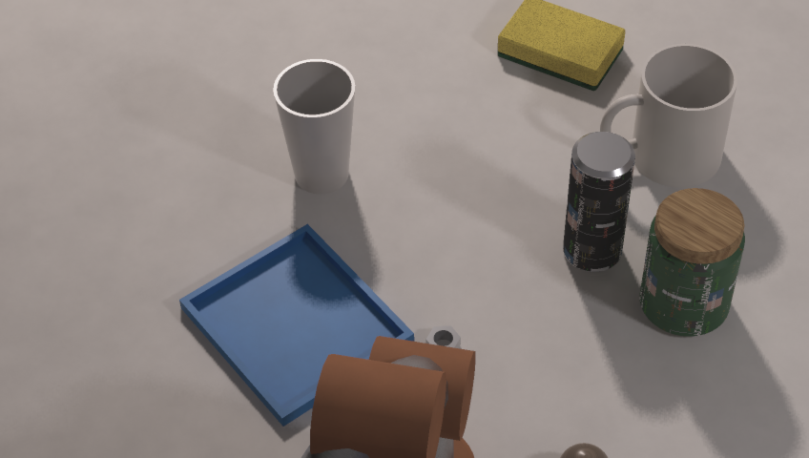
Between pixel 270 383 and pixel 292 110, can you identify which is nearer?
pixel 270 383

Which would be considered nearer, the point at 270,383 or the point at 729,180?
the point at 270,383

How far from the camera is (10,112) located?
61.45 inches

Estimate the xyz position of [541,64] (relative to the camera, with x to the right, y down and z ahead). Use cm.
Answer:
(13.5, -16.2, 157.4)

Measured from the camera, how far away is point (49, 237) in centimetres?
145.8

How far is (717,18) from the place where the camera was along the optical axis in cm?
162.8

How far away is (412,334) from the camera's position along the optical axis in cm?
136.5

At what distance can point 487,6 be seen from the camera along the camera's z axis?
5.400ft

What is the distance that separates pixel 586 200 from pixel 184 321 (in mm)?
365

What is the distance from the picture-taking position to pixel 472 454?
126.6 centimetres

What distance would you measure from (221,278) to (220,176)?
0.133 m

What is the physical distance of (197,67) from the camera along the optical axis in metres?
1.596

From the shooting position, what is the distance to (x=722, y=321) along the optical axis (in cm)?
137.2

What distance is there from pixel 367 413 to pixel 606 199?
0.449 metres

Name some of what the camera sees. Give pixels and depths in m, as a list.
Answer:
- mug [675,131]: 1.427 m
- tray [290,319]: 1.390 m

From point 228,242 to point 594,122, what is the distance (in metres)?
0.373

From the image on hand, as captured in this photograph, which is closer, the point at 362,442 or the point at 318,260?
the point at 362,442

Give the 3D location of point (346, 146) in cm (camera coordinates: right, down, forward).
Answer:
(-5.3, -7.5, 145.0)
